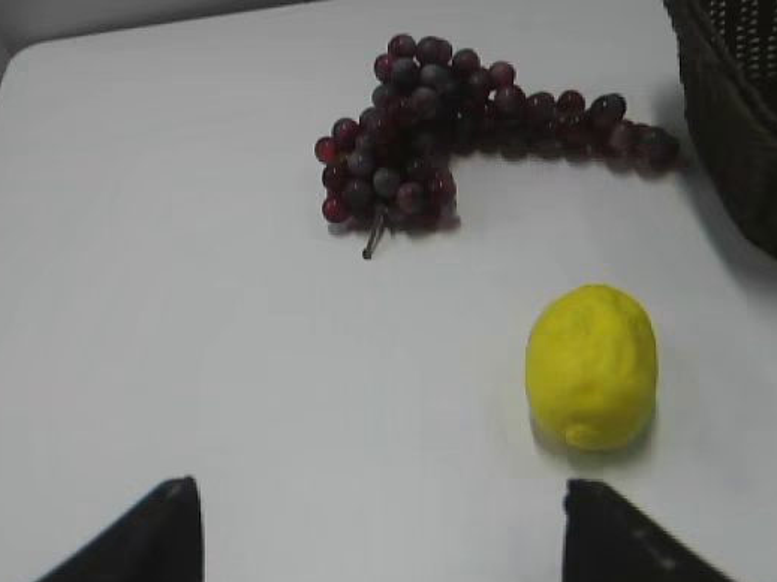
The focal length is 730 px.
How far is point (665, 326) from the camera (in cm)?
40.8
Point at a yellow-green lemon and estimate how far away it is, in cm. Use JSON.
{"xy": [593, 367], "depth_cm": 33.1}
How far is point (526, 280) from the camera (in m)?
0.433
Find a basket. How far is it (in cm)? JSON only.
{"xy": [761, 135], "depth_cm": 35.5}
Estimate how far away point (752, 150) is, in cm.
36.6
